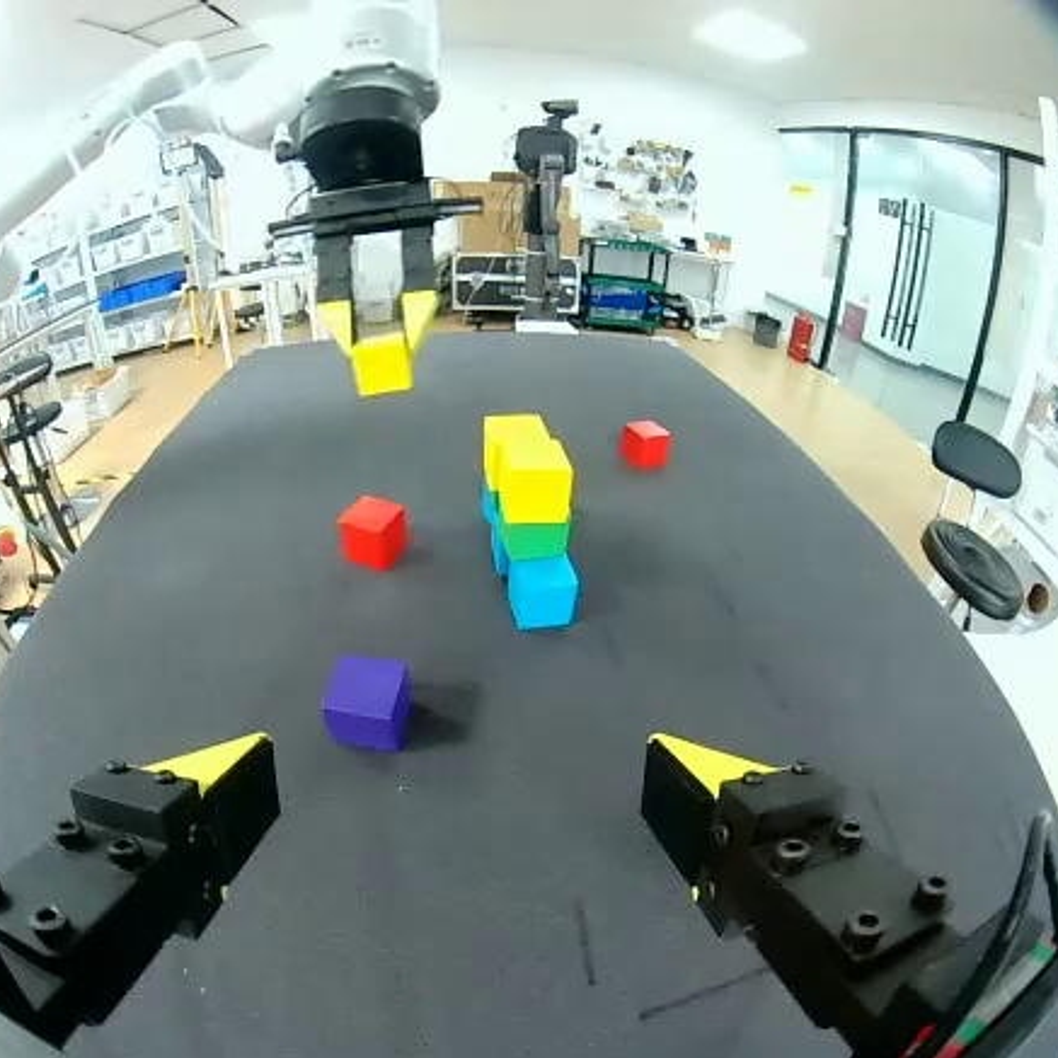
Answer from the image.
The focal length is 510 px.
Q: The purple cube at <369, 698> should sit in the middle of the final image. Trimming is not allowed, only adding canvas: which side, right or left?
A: left
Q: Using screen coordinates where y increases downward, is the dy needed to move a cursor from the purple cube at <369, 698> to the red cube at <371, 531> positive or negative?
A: negative
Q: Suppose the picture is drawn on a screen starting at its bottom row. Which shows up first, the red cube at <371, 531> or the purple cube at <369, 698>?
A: the purple cube
